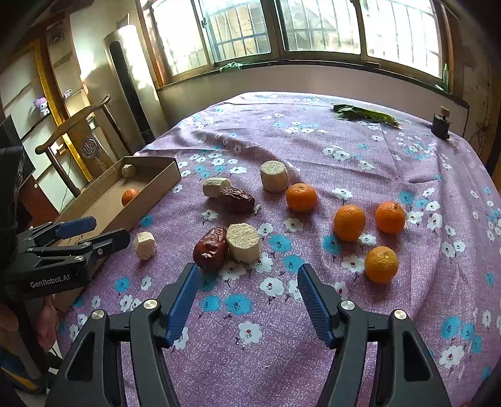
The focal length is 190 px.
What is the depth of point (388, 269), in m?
0.124
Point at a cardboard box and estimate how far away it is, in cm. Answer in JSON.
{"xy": [167, 175], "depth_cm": 28.4}
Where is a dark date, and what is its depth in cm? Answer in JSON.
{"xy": [209, 252], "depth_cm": 17.1}
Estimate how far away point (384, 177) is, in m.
0.224
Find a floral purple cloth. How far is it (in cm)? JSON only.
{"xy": [249, 347], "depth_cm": 12.9}
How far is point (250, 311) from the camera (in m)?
0.151
